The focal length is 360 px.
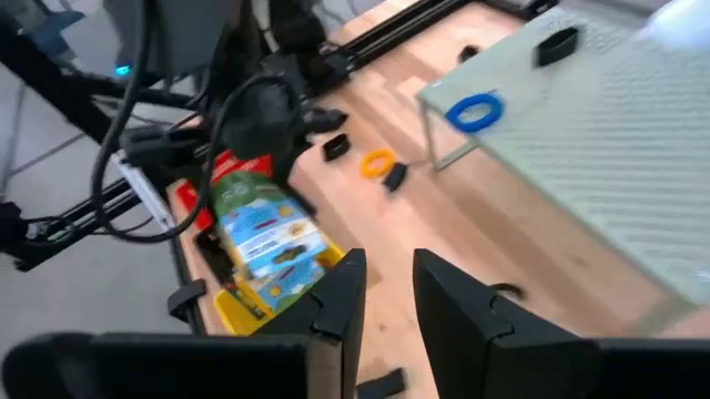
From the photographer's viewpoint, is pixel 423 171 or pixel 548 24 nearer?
pixel 548 24

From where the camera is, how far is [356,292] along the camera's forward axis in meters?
0.077

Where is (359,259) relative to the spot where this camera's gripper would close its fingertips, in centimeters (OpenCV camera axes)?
(-0.9, -0.3, -1.3)

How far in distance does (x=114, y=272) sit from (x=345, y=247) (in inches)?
64.26

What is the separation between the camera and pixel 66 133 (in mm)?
2736

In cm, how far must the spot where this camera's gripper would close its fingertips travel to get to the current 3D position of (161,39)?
19.2

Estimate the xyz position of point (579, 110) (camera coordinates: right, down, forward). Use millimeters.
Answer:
(219, -89, 348)

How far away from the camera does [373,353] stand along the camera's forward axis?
0.404 meters

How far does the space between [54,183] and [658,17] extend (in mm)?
3030

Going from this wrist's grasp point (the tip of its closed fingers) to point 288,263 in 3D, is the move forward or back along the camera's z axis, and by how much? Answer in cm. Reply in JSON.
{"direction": "forward", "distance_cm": 20.4}

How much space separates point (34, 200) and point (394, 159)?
274.1 centimetres

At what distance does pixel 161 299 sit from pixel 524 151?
1.582 metres

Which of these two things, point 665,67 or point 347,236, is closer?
point 665,67

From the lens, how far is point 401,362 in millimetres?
390

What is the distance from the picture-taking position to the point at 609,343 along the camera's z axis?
3.5 cm

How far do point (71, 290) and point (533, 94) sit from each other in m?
2.050

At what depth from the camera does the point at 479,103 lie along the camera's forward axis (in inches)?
15.00

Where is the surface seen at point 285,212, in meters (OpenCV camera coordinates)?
(-0.064, 0.010, 0.338)

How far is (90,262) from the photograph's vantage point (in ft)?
5.742

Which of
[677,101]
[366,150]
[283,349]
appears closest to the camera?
[283,349]

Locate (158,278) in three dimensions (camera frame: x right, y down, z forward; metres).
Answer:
(-0.860, 0.338, 1.573)

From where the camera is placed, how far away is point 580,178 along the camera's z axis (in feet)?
1.002

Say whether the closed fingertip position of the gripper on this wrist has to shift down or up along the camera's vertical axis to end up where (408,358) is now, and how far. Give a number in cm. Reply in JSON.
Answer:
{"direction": "down", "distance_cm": 15.2}

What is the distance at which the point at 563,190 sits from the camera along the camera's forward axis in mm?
305

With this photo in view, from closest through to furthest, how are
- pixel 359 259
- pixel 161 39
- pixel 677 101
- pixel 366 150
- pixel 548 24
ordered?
1. pixel 359 259
2. pixel 161 39
3. pixel 677 101
4. pixel 548 24
5. pixel 366 150

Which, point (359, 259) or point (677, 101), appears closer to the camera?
point (359, 259)

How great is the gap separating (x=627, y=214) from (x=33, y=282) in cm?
235.9
